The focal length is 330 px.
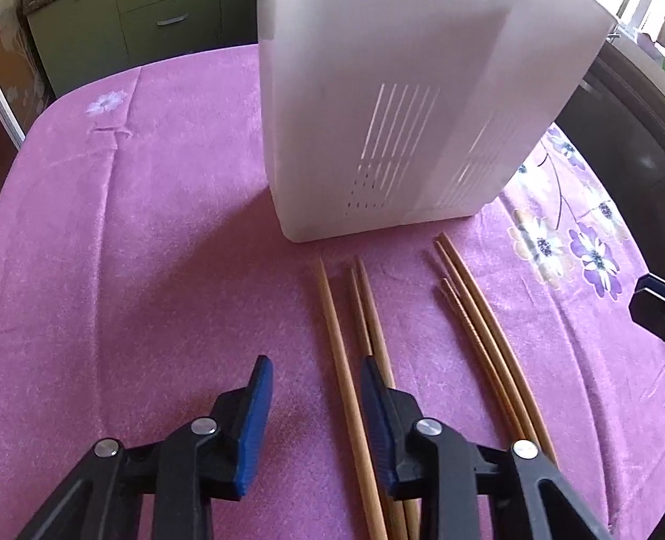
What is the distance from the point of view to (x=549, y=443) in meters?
0.131

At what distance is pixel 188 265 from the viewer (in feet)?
0.513

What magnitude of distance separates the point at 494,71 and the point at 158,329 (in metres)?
0.180

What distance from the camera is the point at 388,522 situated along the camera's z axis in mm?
111

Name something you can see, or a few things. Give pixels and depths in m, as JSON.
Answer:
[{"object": "chopsticks", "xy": [342, 365], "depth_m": 0.141}, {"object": "white utensil holder", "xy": [403, 99], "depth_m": 0.098}]

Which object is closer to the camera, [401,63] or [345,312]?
[401,63]

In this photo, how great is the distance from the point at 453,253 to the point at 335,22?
14.3 centimetres

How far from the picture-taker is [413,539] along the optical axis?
0.345ft

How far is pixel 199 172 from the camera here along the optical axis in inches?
7.38

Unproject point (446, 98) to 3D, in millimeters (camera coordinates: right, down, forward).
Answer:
(41, -62, 100)

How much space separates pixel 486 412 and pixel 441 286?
72mm

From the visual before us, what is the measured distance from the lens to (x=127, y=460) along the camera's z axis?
0.201 ft

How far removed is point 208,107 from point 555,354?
11.88 inches

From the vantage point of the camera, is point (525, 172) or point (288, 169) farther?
point (525, 172)

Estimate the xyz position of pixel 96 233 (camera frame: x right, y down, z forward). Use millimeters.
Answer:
(-141, -24, 157)

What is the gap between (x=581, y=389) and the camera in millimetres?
152

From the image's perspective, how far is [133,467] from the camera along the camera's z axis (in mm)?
60

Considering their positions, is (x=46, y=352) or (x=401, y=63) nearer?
(x=401, y=63)
